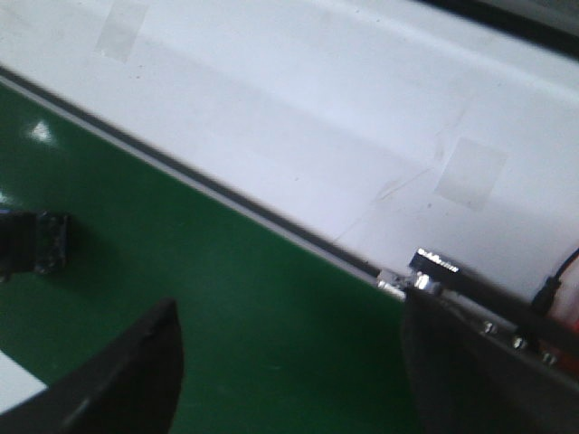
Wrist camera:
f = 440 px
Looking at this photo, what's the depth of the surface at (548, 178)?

~268 millimeters

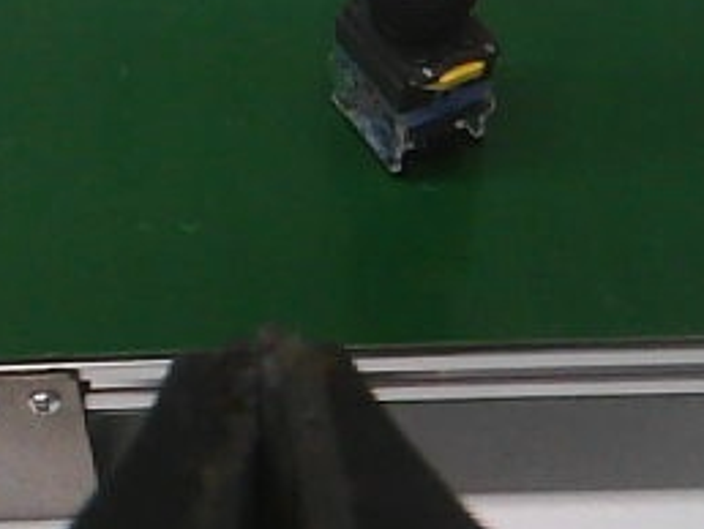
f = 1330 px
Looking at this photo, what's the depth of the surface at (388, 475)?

~94 millimeters

